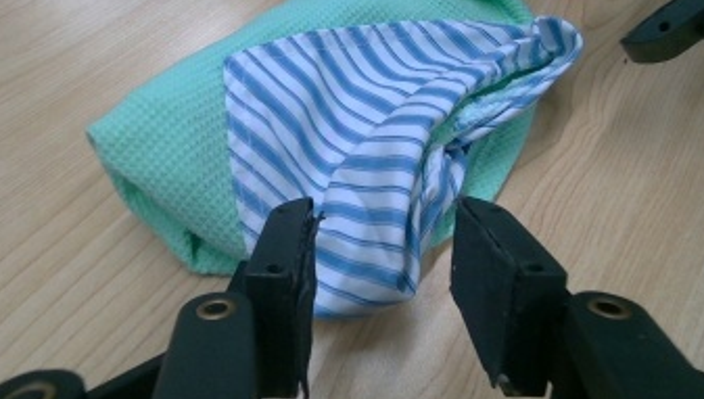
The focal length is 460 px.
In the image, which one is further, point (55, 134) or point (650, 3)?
point (650, 3)

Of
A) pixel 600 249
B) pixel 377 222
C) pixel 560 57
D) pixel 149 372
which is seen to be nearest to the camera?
pixel 149 372

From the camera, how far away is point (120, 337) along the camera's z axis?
0.452ft

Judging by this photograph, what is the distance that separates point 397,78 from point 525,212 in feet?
0.217

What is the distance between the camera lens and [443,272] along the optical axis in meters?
0.144

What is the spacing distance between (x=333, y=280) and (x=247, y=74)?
0.074m

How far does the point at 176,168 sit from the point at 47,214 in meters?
0.067

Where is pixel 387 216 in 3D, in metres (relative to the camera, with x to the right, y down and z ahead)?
(0.008, 0.004, 0.106)

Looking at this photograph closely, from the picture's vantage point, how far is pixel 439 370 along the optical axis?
0.128 metres

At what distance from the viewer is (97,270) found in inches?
5.96

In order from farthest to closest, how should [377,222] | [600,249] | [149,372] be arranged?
1. [600,249]
2. [377,222]
3. [149,372]

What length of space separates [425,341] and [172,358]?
0.293 ft

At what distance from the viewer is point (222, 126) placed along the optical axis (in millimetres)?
144

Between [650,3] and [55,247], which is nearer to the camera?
[55,247]

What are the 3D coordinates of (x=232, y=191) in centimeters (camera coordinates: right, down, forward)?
(-3.7, -0.3, 14.0)

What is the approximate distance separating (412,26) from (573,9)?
0.095 m

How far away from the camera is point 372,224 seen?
110mm

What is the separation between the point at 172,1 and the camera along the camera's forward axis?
23.9 cm

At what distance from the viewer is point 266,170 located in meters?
0.137

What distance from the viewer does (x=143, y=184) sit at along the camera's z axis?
0.138m

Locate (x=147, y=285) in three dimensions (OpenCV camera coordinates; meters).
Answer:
(-0.068, 0.028, 0.148)

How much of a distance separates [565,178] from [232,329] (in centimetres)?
13.8
